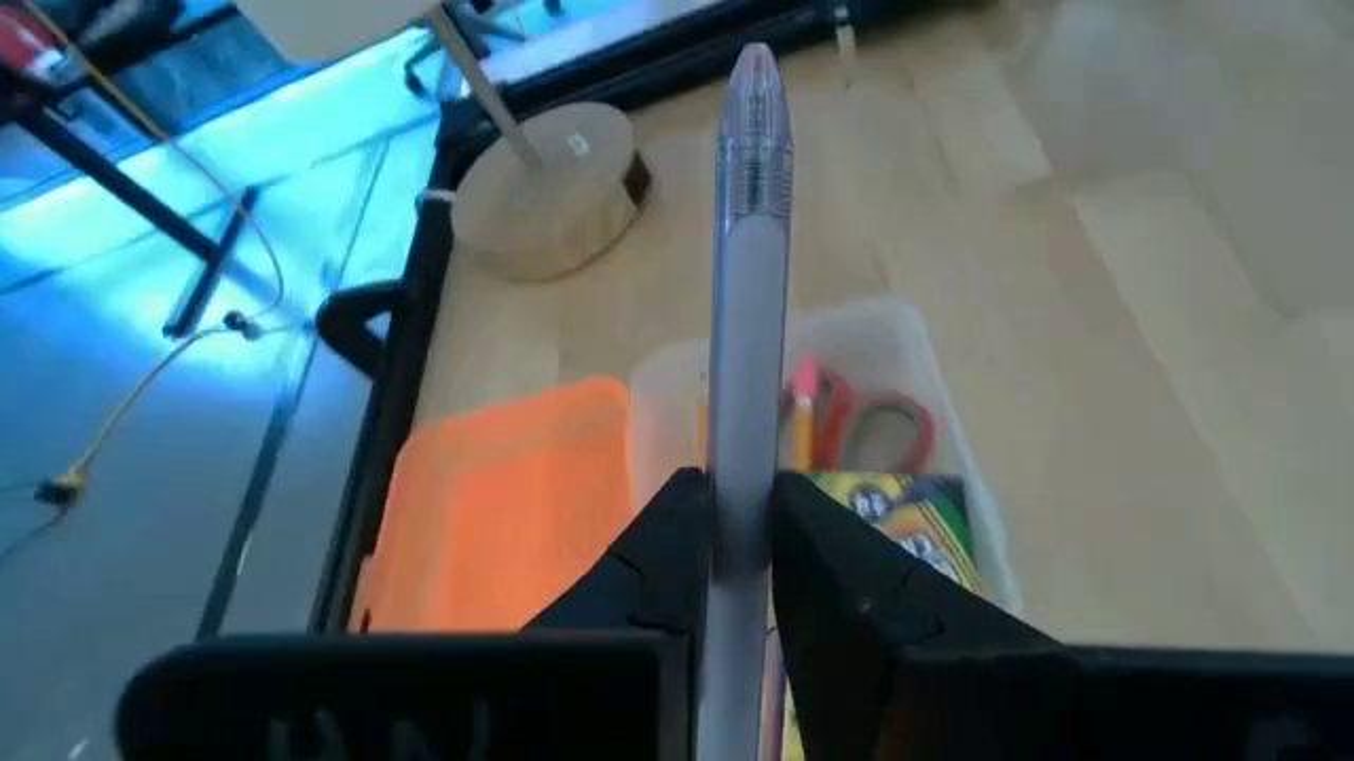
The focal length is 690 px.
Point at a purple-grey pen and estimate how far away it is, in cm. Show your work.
Pixel: (754, 165)
Edges: (710, 401), (778, 404)
Apparent size = sqrt((778 - 710)**2 + (404 - 401)**2) = 68 px
Real size ~ 1.0 cm
Depth = focal length * real size / apparent size = 690 * 1.0 / 68 = 10.1 cm
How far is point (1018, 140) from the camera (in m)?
0.369
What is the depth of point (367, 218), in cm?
236.9
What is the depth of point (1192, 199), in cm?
31.2
